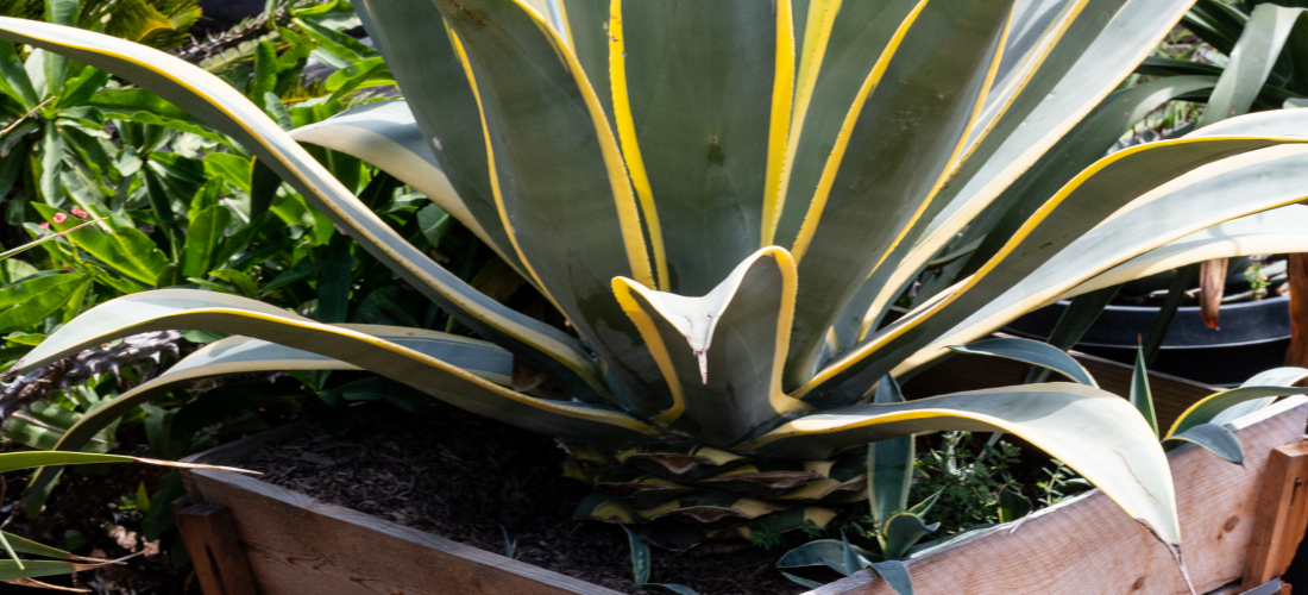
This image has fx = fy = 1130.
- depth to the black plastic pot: 2.11 metres
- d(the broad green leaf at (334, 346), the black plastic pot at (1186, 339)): 1.59 metres
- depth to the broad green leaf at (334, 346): 1.31 metres
